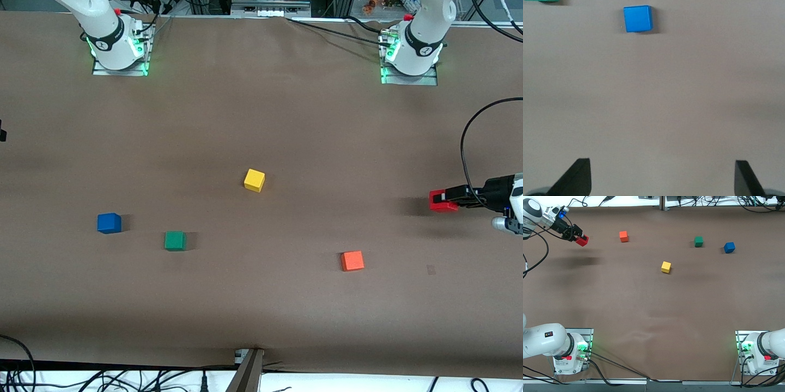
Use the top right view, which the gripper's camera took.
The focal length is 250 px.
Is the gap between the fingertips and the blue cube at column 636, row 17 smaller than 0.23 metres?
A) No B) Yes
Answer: A
